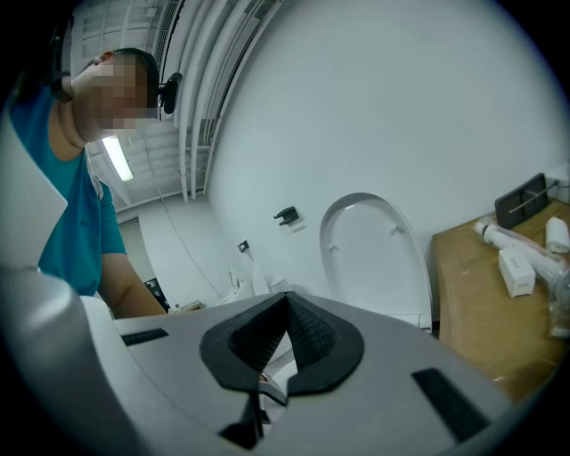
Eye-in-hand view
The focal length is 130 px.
distance camera pixel 374,215
(in centimetres)
Around 41.2 centimeters.
Estimate the distance between the camera and pixel 354,247. (in centimetres)
Around 48.4 centimeters.
How far is pixel 349,277 from me, looking through this camera, in centimetres?
Around 50.7 centimeters.
pixel 250,134 further than 50 centimeters from cam
Write 1 for yes and 0 for no.
1
Pixel 225,139 is less than 200 centimeters from camera, true? Write 1 for yes and 0 for no.
1
